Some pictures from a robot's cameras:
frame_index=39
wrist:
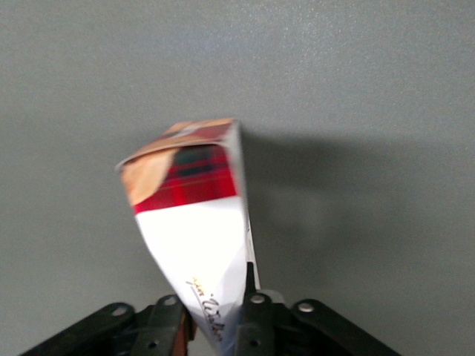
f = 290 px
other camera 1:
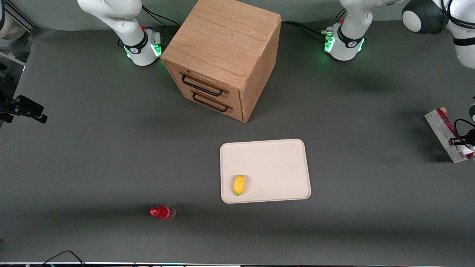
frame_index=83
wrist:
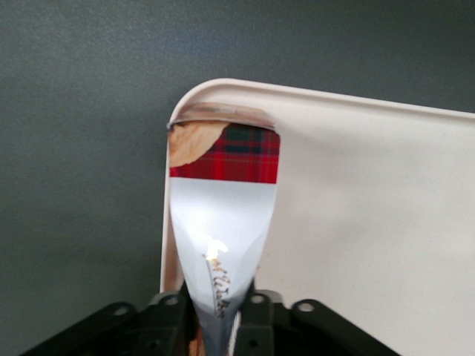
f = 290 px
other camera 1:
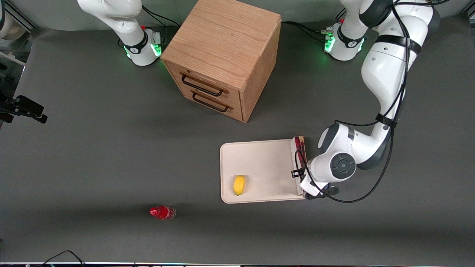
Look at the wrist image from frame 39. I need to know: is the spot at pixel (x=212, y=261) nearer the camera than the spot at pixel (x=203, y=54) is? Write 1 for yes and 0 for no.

1

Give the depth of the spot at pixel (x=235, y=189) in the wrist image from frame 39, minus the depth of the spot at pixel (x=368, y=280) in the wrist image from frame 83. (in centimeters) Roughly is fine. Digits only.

-11

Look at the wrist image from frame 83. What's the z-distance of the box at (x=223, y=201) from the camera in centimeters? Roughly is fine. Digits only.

12

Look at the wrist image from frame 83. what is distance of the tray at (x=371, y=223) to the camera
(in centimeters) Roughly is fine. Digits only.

21

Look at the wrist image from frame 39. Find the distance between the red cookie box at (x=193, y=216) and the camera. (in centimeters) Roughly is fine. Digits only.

11

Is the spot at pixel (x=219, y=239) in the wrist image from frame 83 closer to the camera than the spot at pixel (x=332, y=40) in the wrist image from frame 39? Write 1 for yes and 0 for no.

1

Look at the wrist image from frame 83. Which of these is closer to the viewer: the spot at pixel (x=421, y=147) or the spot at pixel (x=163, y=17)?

spot at pixel (x=163, y=17)

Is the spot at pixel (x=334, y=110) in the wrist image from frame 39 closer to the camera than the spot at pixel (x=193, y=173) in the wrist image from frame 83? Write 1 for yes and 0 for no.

0

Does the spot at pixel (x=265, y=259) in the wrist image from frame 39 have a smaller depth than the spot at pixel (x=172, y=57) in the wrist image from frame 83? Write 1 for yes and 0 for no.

0

